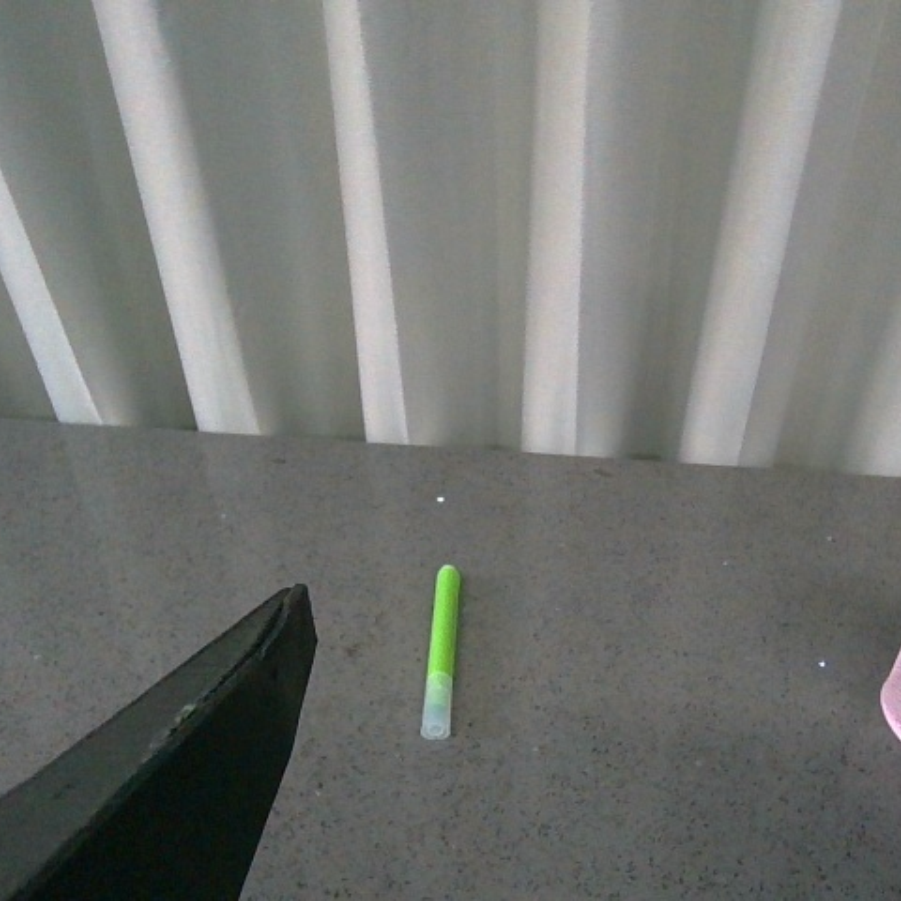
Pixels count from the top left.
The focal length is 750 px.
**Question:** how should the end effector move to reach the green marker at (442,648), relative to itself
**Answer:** It needs 6.9 centimeters to the left, 25.9 centimeters down and 26.3 centimeters forward.

